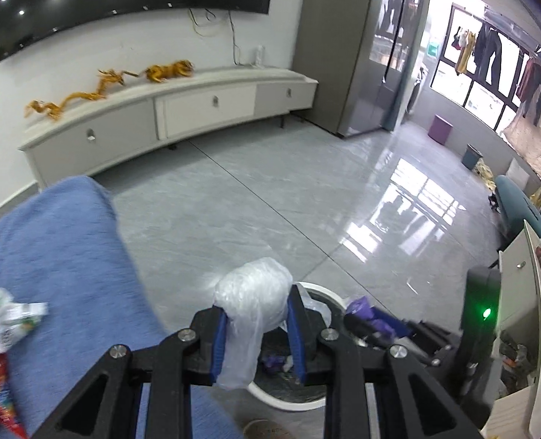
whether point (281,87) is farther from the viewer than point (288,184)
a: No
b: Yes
b: Yes
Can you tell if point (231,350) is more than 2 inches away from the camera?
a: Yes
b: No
a: Yes
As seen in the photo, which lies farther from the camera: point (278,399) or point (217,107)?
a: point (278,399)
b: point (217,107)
b: point (217,107)
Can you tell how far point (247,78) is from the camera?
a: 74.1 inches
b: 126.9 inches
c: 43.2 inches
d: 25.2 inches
c: 43.2 inches
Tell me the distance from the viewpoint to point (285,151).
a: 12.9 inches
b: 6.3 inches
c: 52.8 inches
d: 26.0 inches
c: 52.8 inches
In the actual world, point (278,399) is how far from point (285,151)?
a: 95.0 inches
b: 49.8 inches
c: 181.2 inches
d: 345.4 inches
b: 49.8 inches
